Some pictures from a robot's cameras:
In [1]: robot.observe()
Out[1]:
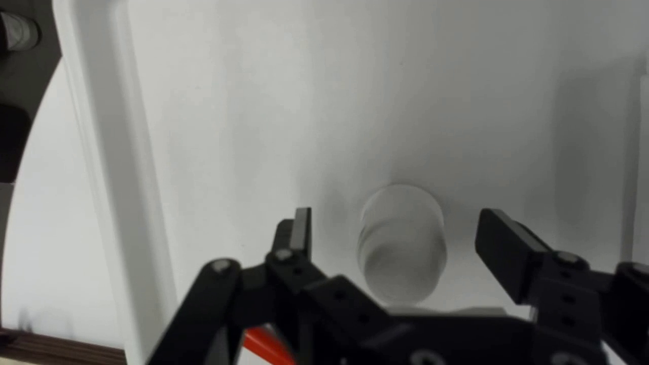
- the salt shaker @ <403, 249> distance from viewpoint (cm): 13
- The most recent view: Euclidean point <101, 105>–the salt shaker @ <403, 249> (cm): 20
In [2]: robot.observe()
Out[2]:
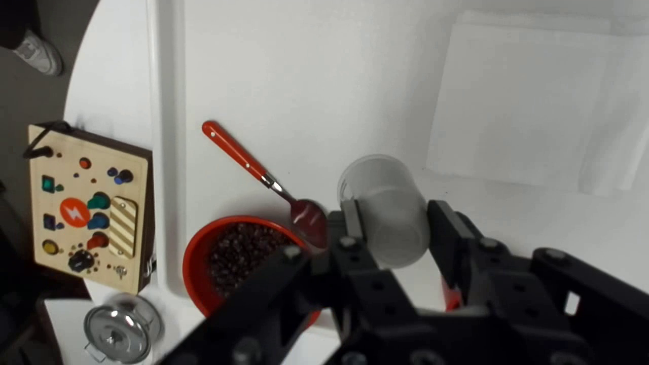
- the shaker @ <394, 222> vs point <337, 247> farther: shaker @ <394, 222>
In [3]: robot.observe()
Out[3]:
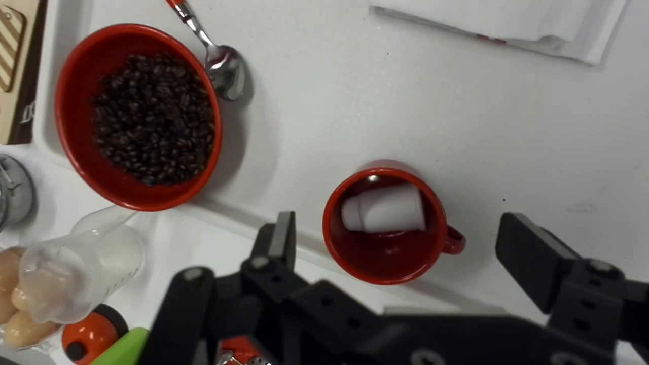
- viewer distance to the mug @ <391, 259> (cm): 33
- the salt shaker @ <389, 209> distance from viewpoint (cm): 32
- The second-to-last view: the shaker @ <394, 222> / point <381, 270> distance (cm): 5
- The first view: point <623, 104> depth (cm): 18
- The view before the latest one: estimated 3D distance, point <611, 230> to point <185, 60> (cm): 47
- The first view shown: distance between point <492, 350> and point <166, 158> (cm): 21
